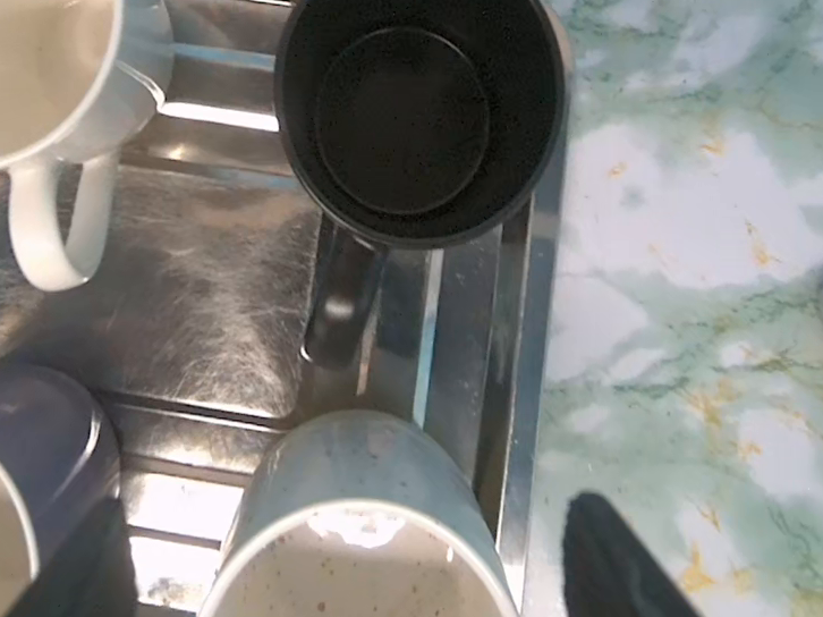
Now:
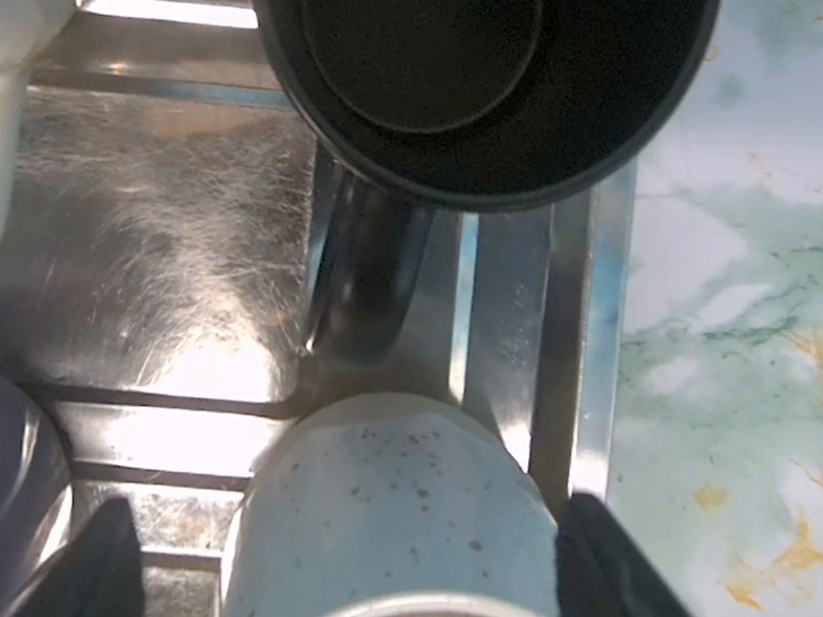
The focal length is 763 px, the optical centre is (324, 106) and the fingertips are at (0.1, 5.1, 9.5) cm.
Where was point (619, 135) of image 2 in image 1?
[496, 210]
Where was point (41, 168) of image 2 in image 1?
[119, 224]
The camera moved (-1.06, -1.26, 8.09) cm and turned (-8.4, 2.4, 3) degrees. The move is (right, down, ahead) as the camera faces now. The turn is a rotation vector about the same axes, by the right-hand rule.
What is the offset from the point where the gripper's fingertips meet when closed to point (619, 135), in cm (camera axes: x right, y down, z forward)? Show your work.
Match in image 1: (496, 210)
Lens distortion: small
Without the rotation = (496, 210) rotated by (8.4, -2.4, -3) degrees = (464, 89)
Parallax in x = 464 - 619 = -155 px
Pixels from centre = 464 - 324 = 140 px
Depth = (focal length * move right - pixels from centre * move ahead) / parallax = (763 * (-1.06) - 140 * 8.09) / (-155) = (-808.78 - 1132.6) / (-155) = -1941.38 / (-155) = 12.5 cm
Right of the camera = (x - centre x) * depth / focal length = (619 - 324) * 12.5 / 763 = 4.8 cm
Down from the camera = (y - centre y) * depth / focal length = (135 - 106) * 12.5 / 763 = 0.5 cm
From the fingertips = (right, down, depth) - fingertips = (4.8, 0.5, 12.5) - (0.1, 5.1, 9.5) = (4.7, -4.6, 3.0) cm
Would the fingertips close on that exact spot? no
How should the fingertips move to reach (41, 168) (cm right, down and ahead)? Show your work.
Match in image 1: (119, 224)
Lens distortion: small
Without the rotation = (119, 224) rotated by (8.4, -2.4, -3) degrees = (91, 123)
Parallax in x = 91 - 41 = 50 px
Pixels from centre = 91 - 324 = -233 px
Depth = (focal length * move right - pixels from centre * move ahead) / parallax = (763 * (-1.06) - (-233) * 8.09) / 50 = (-808.78 - (-1884.97)) / 50 = 1076.19 / 50 = 21.5 cm
Right of the camera ~ -8.0 cm
Down from the camera ~ 1.6 cm
From the fingertips = (right, down, depth) - fingertips = (-8.0, 1.6, 21.5) - (0.1, 5.1, 9.5) = (-8.1, -3.5, 12.0) cm
Would the fingertips close on that exact spot? no
